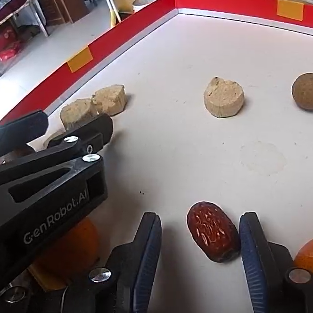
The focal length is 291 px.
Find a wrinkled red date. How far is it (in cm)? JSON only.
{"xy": [212, 237], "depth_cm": 11.4}
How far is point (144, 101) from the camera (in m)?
0.204
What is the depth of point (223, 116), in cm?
17.6
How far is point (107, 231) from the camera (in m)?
0.141
